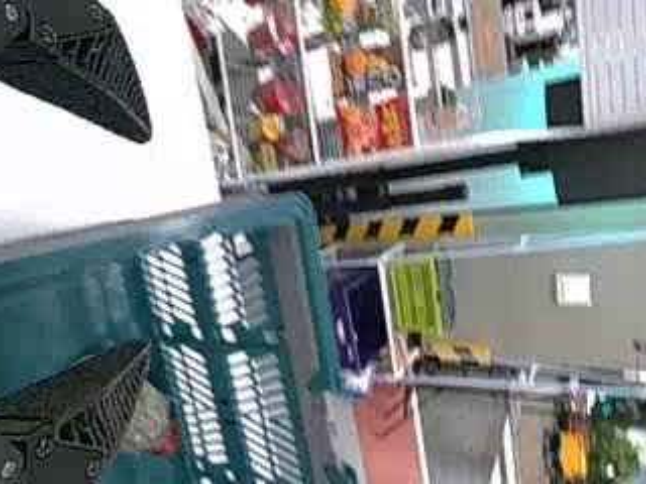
Seen from the camera, the surface at (x=610, y=87) lies at a depth of 101.4 cm.
The estimated depth of the bottle at pixel (x=150, y=422) from the camera is 42.4 cm.
The distance from the camera to the crate at pixel (x=43, y=303) is 41.1 cm.
